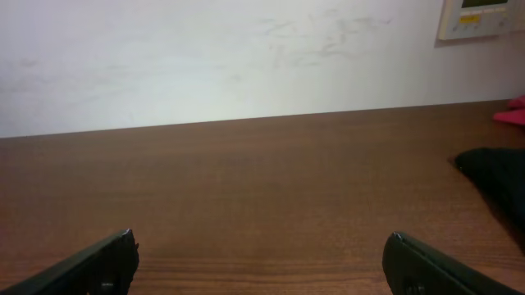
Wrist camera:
(1) Forward gap along the approach axis between gripper tips and the dark fabric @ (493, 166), in m?
Solution: ~0.241 metres
(2) The dark fabric sits on which side of the fingers, left or right?
Solution: right
